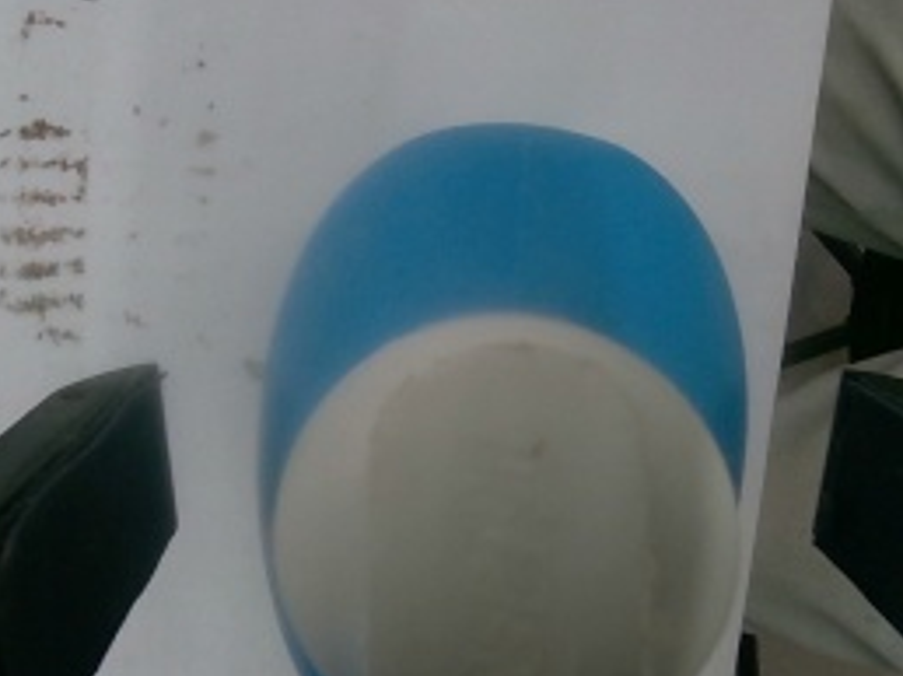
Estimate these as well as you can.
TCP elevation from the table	12.8 centimeters
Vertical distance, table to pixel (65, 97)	0.0 centimeters
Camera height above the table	24.0 centimeters
